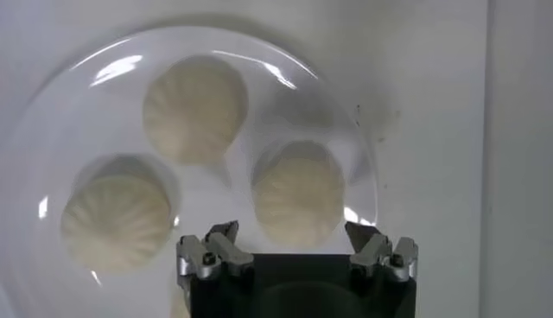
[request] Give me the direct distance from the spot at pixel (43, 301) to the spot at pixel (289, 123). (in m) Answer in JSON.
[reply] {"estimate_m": 0.258}
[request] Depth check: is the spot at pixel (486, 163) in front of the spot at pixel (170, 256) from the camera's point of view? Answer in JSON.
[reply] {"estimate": false}
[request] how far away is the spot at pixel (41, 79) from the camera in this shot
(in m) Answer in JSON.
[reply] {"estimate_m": 0.234}
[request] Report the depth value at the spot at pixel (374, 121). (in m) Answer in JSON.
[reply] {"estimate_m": 0.284}
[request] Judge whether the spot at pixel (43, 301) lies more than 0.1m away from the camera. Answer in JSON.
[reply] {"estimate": true}
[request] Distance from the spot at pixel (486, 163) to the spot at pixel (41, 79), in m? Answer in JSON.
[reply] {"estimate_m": 0.438}
